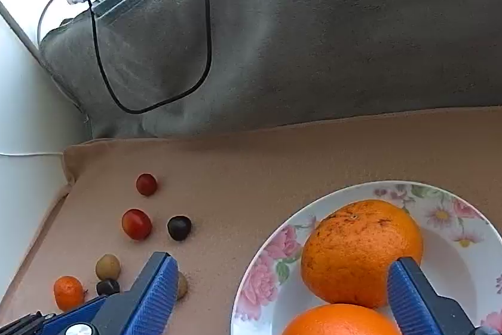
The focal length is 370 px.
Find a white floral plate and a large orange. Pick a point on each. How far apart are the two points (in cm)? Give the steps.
White floral plate: pixel (468, 264), depth ~ 19.9 cm
Large orange: pixel (352, 247), depth ~ 19.1 cm
Difference in the image plane ~ 7.8 cm
Depth difference = 19.9 - 19.1 = 0.8 cm
Straight-line distance = sqrt(difference in the image plane**2 + depth difference**2) = sqrt(7.8**2 + 0.8**2) = 7.8 cm
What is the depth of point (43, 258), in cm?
43.3
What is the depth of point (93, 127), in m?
0.510
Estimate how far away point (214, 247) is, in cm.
32.1
